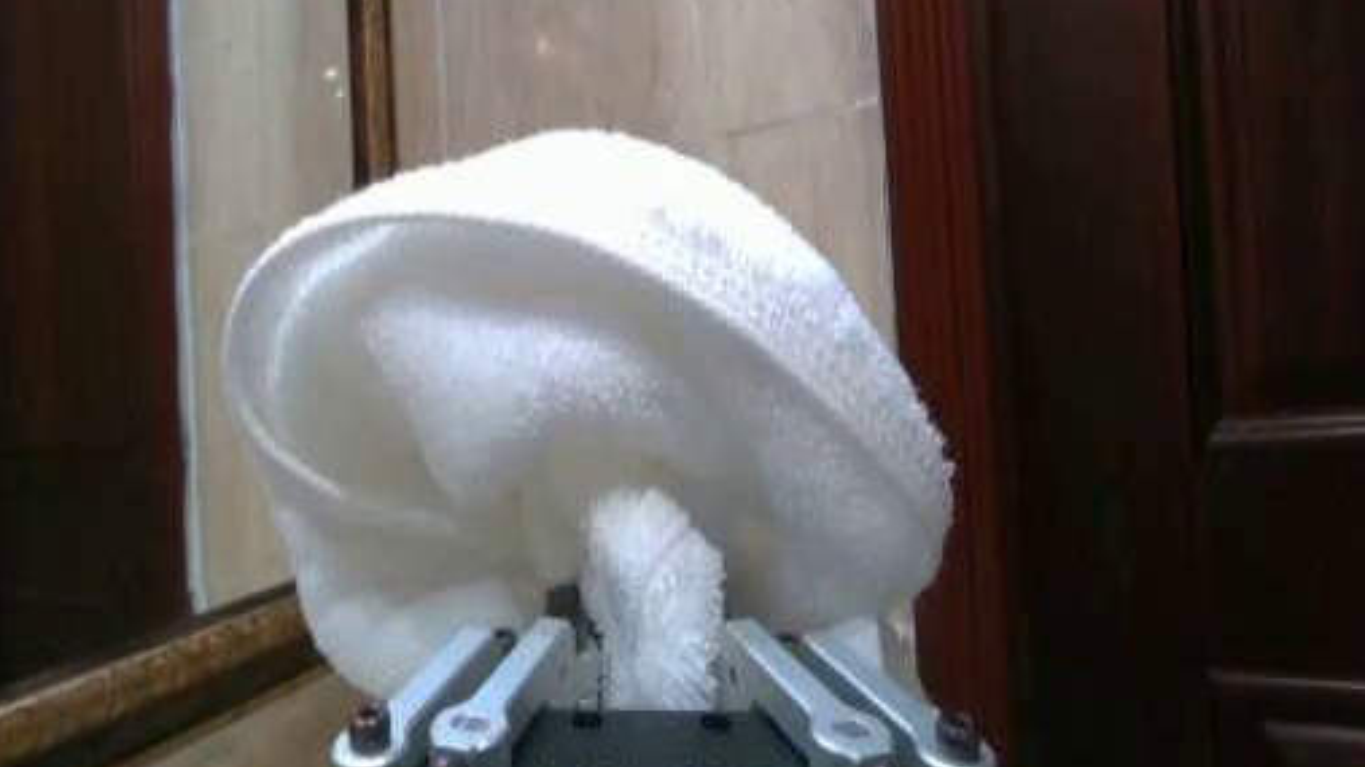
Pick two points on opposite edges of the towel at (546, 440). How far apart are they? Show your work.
Physical span: about 14.5 cm
Edges: (283, 534), (869, 327)
Span in the image = sqrt((869 - 283)^2 + (534 - 327)^2) = 621 px
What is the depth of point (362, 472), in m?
0.21
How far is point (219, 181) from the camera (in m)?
0.95
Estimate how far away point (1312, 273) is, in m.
0.61
